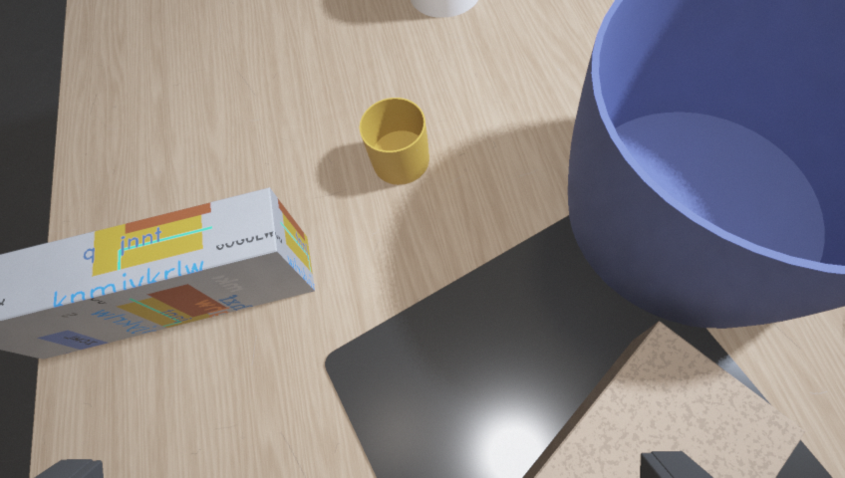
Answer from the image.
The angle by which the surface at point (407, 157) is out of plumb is 0°.
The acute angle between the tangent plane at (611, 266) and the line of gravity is 8°.
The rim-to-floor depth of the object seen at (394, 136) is 3.9 cm.
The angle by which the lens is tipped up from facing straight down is 24°.
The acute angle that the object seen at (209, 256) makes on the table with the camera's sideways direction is 13°.
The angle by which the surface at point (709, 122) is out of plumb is 90°.
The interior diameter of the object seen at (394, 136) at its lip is 4.5 cm.
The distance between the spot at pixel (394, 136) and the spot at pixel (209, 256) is 17.3 cm.
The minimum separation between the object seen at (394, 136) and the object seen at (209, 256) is 7.2 cm.
